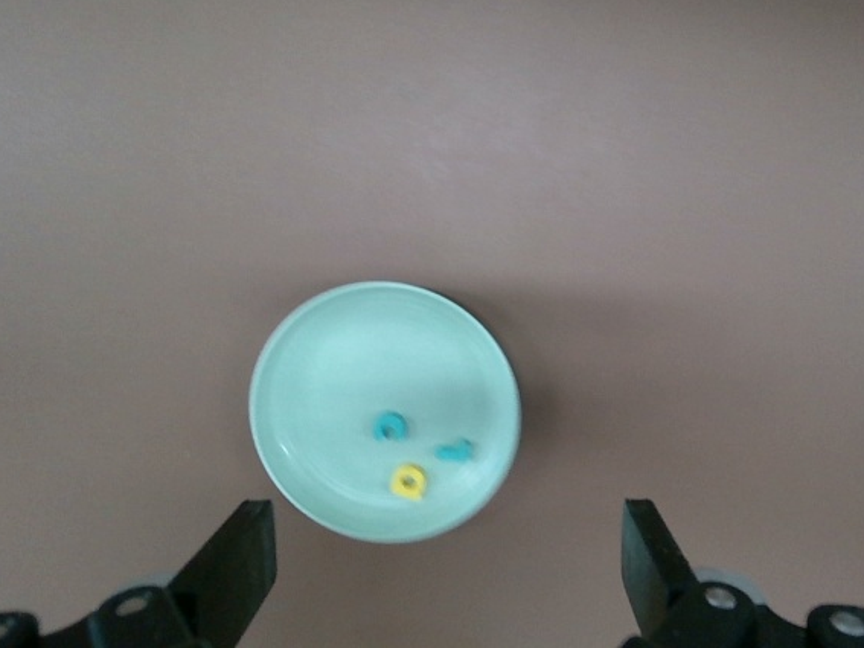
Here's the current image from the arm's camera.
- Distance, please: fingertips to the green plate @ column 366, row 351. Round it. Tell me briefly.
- 30cm.
